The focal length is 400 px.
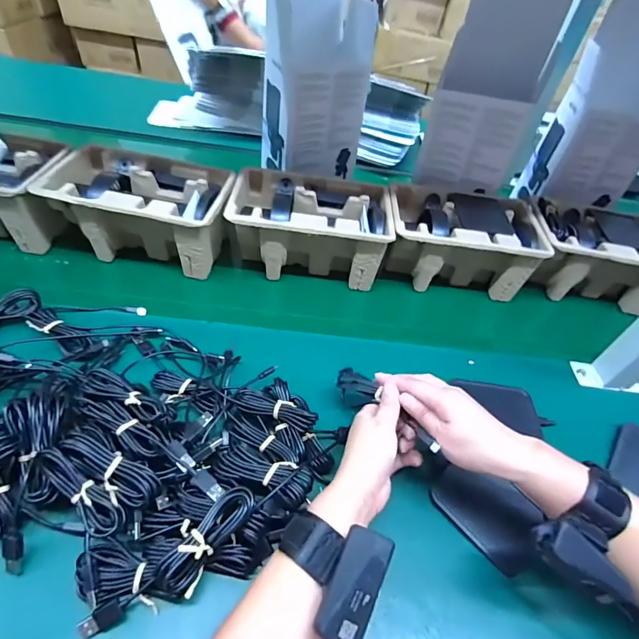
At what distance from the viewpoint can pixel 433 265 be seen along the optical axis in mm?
584

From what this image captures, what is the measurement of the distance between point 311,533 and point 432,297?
0.427 m

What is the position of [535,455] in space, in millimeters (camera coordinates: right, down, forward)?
(179, 113, 330)

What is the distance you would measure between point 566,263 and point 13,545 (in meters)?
0.725

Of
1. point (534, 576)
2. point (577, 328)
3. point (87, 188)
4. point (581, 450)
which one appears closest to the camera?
point (534, 576)

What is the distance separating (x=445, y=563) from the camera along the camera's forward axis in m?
0.362

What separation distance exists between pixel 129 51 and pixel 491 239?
1999mm

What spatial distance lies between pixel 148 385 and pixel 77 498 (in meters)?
0.141

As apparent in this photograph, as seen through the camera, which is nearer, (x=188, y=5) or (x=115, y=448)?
(x=115, y=448)

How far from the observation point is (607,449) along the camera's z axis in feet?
1.537

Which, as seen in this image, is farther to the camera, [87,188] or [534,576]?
[87,188]

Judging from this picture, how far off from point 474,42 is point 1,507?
82.3 centimetres

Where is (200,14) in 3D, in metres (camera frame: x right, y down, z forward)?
(-0.312, -0.800, 1.058)

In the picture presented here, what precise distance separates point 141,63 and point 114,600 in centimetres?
218.6

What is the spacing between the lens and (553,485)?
0.314 m

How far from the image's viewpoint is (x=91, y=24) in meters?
1.716

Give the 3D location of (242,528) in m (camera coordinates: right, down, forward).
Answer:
(-0.062, 0.170, 0.328)

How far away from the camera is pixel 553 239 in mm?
577

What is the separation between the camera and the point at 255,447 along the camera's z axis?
38.8 centimetres

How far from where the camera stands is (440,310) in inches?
25.11

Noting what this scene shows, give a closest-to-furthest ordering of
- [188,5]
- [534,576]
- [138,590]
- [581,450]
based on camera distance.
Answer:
[138,590]
[534,576]
[581,450]
[188,5]

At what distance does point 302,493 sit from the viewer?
1.161ft
